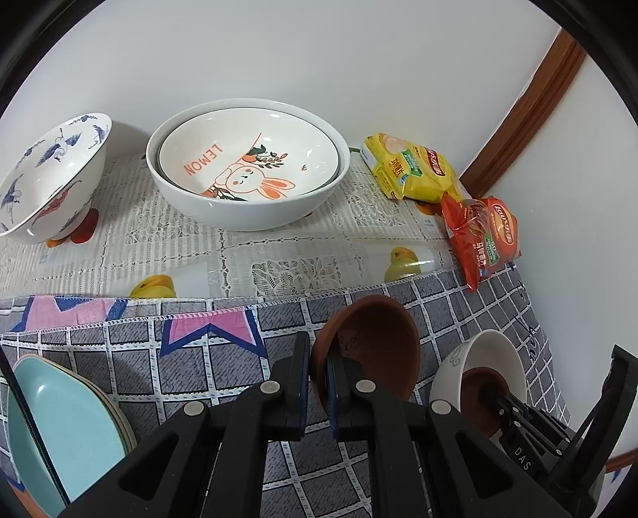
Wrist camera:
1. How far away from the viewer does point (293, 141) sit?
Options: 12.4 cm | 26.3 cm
26.3 cm
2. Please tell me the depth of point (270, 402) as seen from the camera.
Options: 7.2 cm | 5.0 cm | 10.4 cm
7.2 cm
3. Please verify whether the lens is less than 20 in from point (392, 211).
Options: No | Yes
Yes
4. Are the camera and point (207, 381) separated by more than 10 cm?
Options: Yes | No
Yes
